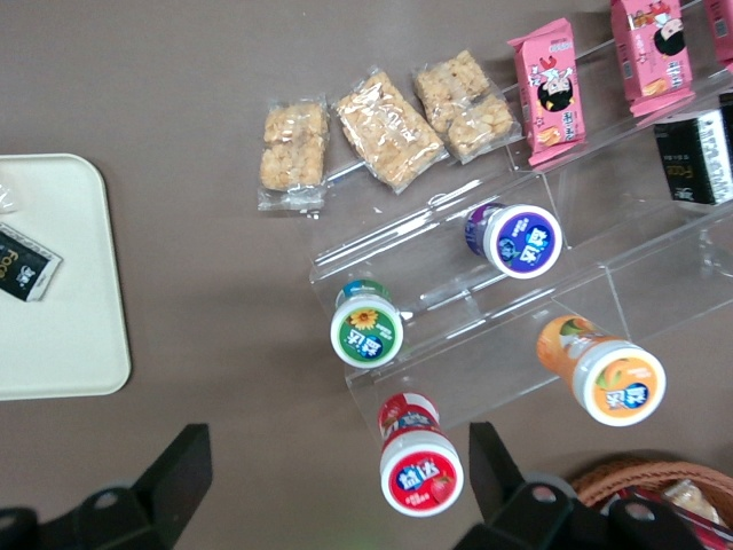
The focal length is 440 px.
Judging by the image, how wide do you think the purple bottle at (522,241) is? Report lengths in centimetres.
5.4
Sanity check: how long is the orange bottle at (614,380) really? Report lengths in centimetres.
9.2
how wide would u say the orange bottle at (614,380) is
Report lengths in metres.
0.048
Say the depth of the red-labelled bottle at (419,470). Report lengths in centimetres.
28.7
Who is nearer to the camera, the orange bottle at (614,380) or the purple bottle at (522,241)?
orange bottle
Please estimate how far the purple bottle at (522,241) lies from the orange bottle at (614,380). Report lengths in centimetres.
11.2
